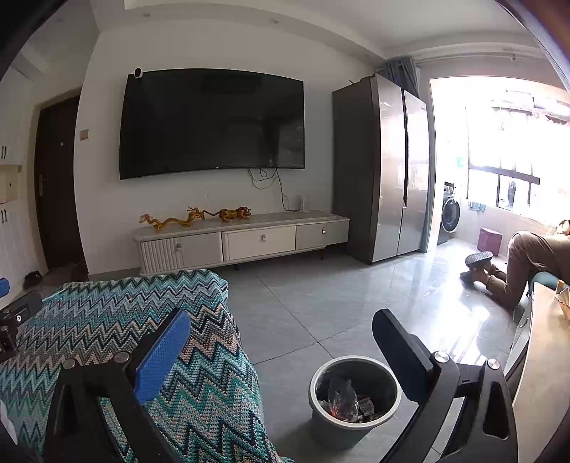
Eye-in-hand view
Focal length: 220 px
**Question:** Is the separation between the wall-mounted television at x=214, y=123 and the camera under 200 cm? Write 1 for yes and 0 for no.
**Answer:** 1

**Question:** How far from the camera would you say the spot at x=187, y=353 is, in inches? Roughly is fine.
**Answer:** 13

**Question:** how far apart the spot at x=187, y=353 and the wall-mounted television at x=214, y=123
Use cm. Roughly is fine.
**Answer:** 165

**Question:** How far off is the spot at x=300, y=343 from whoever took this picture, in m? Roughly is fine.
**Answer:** 0.98

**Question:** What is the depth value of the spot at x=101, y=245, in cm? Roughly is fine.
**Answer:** 134

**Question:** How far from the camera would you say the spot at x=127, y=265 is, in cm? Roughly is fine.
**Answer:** 148

